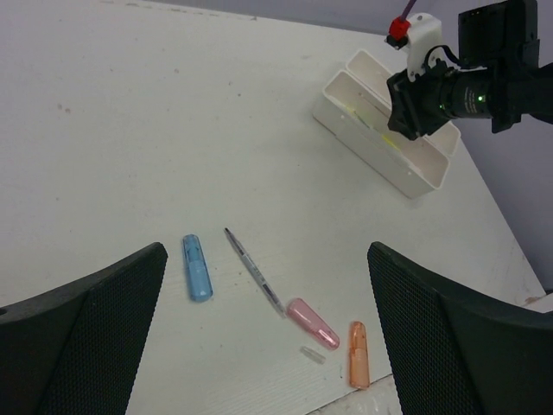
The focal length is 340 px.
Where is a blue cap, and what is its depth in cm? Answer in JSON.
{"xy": [198, 266], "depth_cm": 41.8}
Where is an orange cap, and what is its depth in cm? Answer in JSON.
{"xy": [359, 353], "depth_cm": 45.5}
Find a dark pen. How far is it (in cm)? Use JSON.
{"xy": [254, 271], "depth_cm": 45.5}
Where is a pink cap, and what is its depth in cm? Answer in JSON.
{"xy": [313, 323], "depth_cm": 45.2}
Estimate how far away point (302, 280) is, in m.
0.48
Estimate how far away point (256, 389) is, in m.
0.40
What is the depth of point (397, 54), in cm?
83.8
